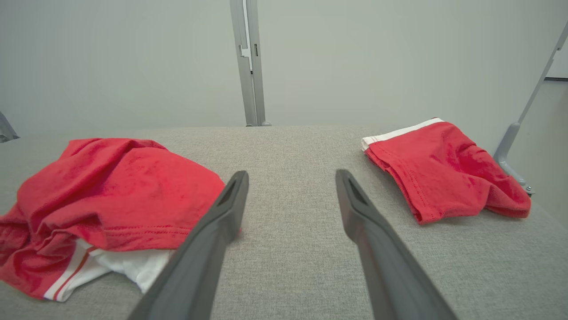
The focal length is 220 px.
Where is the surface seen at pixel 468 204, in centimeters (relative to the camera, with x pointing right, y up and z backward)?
(19.3, -4.8, -22.2)

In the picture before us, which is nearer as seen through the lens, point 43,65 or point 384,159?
point 384,159

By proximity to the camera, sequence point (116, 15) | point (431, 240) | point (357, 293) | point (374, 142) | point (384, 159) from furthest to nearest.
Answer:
point (116, 15) → point (374, 142) → point (384, 159) → point (431, 240) → point (357, 293)

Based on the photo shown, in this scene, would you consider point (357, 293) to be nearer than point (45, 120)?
Yes

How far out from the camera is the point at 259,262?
19.8 cm

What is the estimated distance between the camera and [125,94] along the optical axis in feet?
2.344

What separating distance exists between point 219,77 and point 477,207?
2.296 feet

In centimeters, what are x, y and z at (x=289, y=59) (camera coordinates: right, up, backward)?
(2.0, 30.9, -67.8)

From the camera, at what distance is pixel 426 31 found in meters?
0.645

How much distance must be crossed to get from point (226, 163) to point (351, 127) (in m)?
0.265

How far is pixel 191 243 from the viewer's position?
7.0 cm

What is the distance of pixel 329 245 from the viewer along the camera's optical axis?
0.211 meters

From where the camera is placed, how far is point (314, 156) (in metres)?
0.343

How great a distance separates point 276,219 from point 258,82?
572 millimetres

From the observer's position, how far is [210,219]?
0.260 ft

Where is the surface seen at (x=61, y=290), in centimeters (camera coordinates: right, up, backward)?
(-18.6, -11.1, -17.1)

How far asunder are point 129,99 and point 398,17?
35.01 inches

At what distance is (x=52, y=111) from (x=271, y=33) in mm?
810

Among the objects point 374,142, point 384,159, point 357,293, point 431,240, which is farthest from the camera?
point 374,142

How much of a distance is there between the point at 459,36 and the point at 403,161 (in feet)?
2.230

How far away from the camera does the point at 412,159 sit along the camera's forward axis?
0.254 m

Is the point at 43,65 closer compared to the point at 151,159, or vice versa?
the point at 151,159

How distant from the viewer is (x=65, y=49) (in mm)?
642
